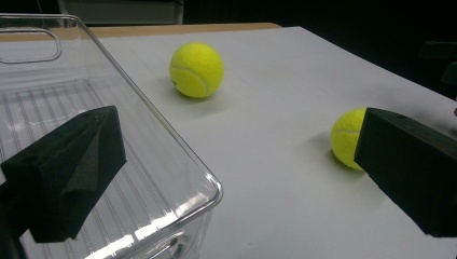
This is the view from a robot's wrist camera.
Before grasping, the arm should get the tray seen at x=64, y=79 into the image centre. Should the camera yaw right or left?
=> left
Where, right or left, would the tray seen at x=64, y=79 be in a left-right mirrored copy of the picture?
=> right
